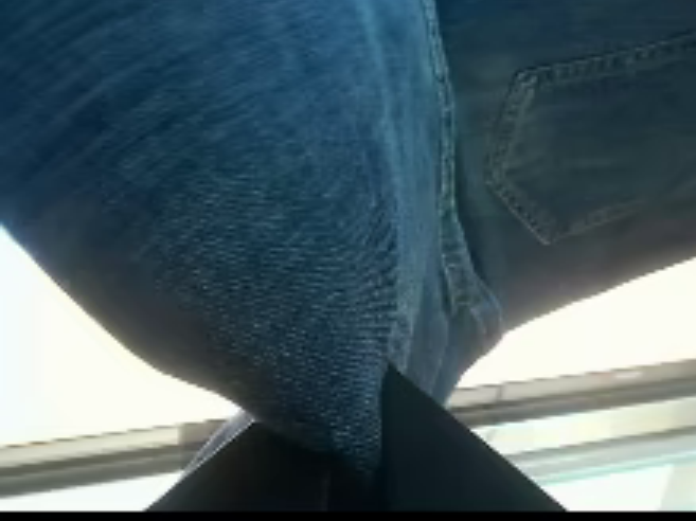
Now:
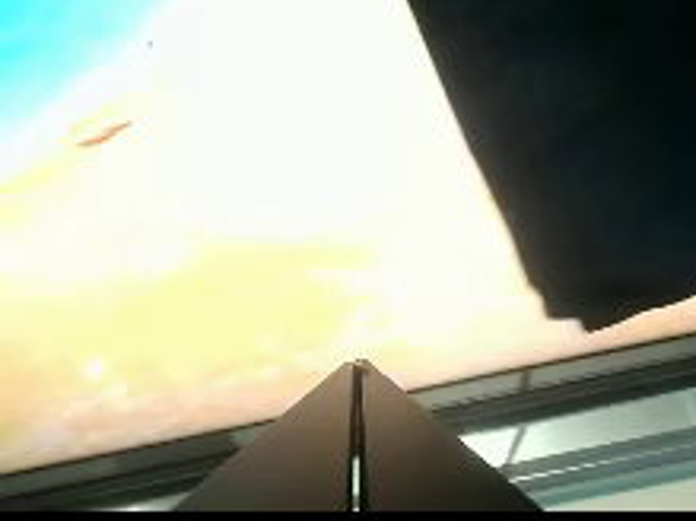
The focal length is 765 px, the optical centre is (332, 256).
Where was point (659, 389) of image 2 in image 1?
[589, 407]
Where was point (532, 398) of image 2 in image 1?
[505, 406]
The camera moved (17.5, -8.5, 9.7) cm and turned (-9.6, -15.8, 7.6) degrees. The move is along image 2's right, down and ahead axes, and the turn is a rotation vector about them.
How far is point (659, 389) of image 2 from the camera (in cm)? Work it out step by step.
Same point in image 1: (589, 407)
Lens distortion: small
Without the rotation = (589, 407) rotated by (9.6, 15.8, -7.6) degrees = (860, 234)
Disparity in x = 860 − 659 = 201 px
Pixels from centre = 860 − 332 = 528 px
Depth = (focal length × move right − pixels from centre × move ahead) ÷ disparity = (765 × 17.5 − 528 × 9.7) ÷ 201 = (13387.5 − 5121.6) ÷ 201 = 8265.9 ÷ 201 = 41.1 cm
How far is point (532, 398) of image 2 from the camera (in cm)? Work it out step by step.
Same point in image 1: (505, 406)
Lens distortion: small
Without the rotation = (505, 406) rotated by (9.6, 15.8, -7.6) degrees = (755, 244)
Disparity in x = 755 − 532 = 223 px
Pixels from centre = 755 − 332 = 423 px
Depth = (focal length × move right − pixels from centre × move ahead) ÷ disparity = (765 × 17.5 − 423 × 9.7) ÷ 223 = (13387.5 − 4103.1) ÷ 223 = 9284.4 ÷ 223 = 41.6 cm
